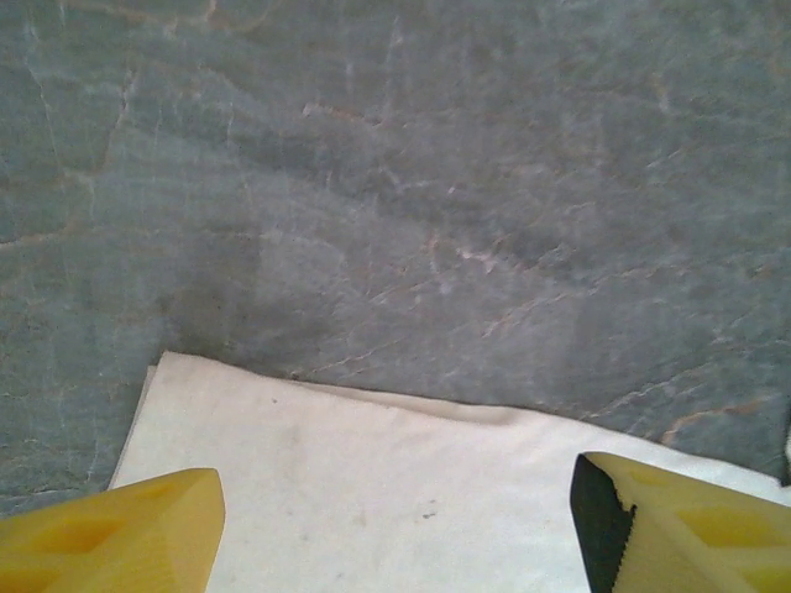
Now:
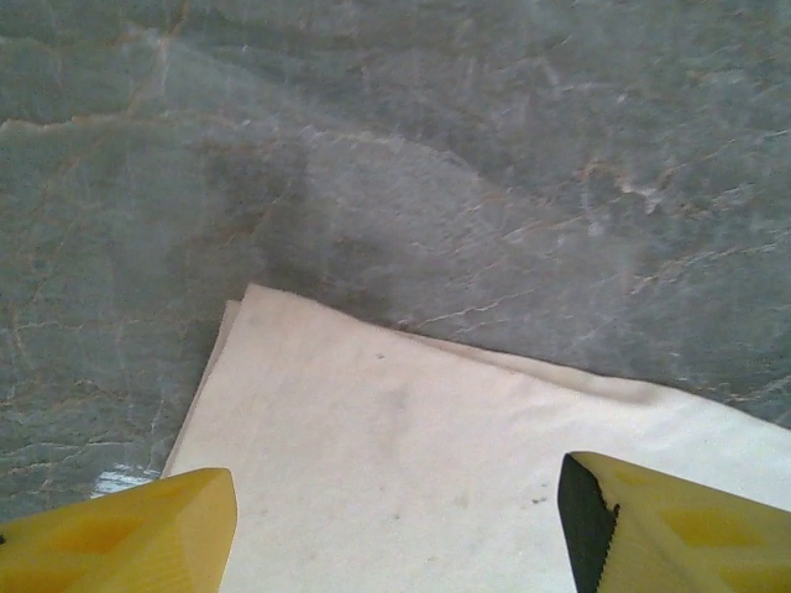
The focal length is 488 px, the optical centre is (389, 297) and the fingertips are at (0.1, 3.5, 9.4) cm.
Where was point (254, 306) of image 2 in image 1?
[167, 369]
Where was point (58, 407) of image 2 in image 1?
[8, 463]
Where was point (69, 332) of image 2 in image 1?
[18, 401]
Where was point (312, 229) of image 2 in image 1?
[214, 305]
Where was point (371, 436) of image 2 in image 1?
[274, 469]
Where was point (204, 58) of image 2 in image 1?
[123, 188]
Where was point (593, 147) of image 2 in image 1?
[434, 227]
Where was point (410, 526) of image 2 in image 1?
[318, 546]
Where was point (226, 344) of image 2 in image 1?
[146, 401]
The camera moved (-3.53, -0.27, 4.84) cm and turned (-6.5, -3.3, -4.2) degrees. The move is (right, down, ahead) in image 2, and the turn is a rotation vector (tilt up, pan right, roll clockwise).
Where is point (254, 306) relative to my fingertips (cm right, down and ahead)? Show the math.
In image 1: (167, 369)
Lens distortion: small
Corrected for the turn = (167, 369) rotated by (6.5, 3.3, 4.2) degrees = (199, 297)
Disparity in x = 199 - 254 = -55 px
Pixels from centre = 199 - 389 = -190 px
Depth = (focal length * move right - pixels from centre * move ahead) / disparity = (488 * (-3.53) - (-190) * 4.84) / (-55) = (-1722.64 - (-919.6)) / (-55) = -803.04 / (-55) = 14.6 cm
Right of the camera = (x - centre x) * depth / focal length = (254 - 389) * 14.6 / 488 = -4.0 cm
Down from the camera = (y - centre y) * depth / focal length = (306 - 297) * 14.6 / 488 = 0.3 cm
From the fingertips = (right, down, depth) - fingertips = (-4.0, 0.3, 14.6) - (0.1, 3.5, 9.4) = (-4.1, -3.2, 5.2) cm
Between the fingers? no
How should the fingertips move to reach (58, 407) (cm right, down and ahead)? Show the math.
In image 1: (8, 463)
Lens distortion: small
Corrected for the turn = (8, 463) rotated by (6.5, 3.3, 4.2) degrees = (53, 373)
Disparity in y = 373 - 407 = -34 px
Pixels from centre = 373 - 297 = 76 px
Depth = (focal length * move down - pixels from centre * move ahead) / disparity = (488 * (-0.27) - 76 * 4.84) / (-34) = (-131.76 - 367.84) / (-34) = -499.6 / (-34) = 14.7 cm
Right of the camera = (x - centre x) * depth / focal length = (58 - 389) * 14.7 / 488 = -10.0 cm
Down from the camera = (y - centre y) * depth / focal length = (407 - 297) * 14.7 / 488 = 3.3 cm
From the fingertips = (right, down, depth) - fingertips = (-10.0, 3.3, 14.7) - (0.1, 3.5, 9.4) = (-10.1, -0.2, 5.3) cm
Between the fingers? no
